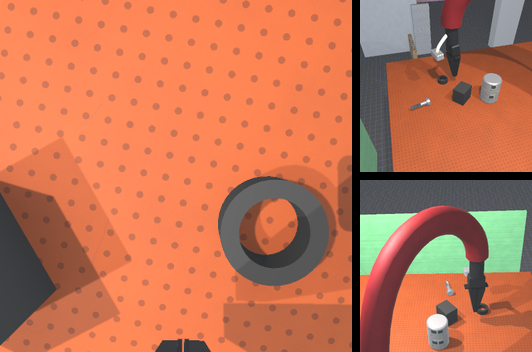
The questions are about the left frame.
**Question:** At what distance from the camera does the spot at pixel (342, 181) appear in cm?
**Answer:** 15.8 centimeters

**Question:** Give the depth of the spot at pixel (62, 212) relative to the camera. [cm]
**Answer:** 17.0 centimeters

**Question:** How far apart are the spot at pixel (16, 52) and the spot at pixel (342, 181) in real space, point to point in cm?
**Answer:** 17.4 centimeters

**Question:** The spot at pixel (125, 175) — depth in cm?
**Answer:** 16.6 centimeters

